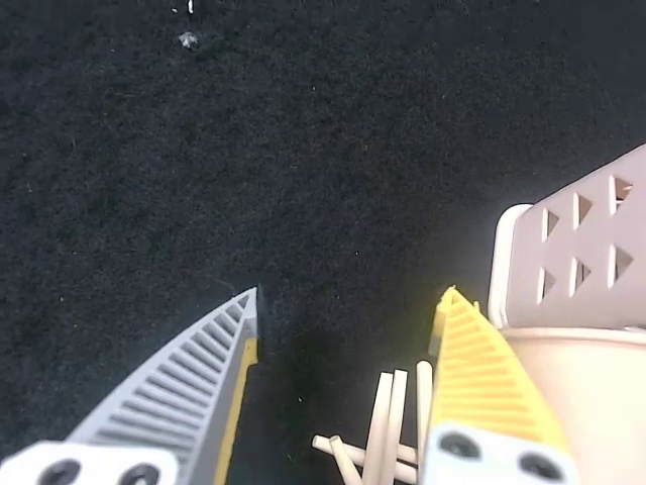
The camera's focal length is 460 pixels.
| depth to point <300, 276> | 17.9 cm |
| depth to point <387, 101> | 21.6 cm |
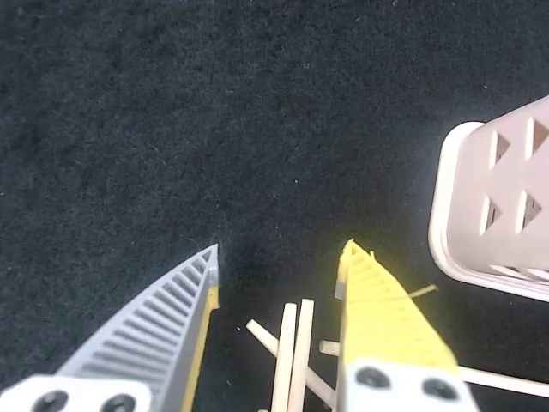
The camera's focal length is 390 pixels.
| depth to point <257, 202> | 15.3 cm |
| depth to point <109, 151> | 14.4 cm |
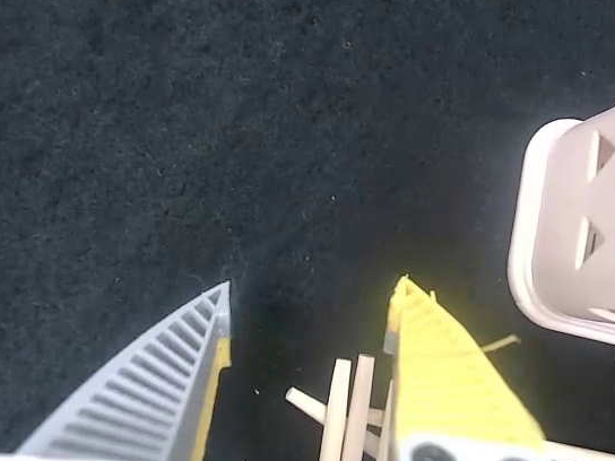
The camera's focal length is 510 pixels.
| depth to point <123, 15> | 14.9 cm |
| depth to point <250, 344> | 14.7 cm |
